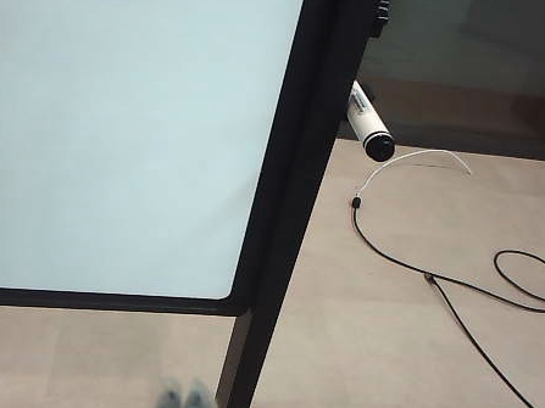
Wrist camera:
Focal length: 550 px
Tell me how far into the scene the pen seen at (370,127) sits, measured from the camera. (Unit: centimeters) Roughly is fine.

30 centimeters, roughly.

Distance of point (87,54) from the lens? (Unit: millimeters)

It's about 297 millimeters away.

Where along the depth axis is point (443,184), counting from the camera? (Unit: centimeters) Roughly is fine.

215 centimeters, roughly.

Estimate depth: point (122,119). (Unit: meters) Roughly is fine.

I'd say 0.32 meters.

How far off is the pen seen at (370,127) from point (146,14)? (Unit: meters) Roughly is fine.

I get 0.13 meters.

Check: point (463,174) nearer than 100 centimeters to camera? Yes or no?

No.

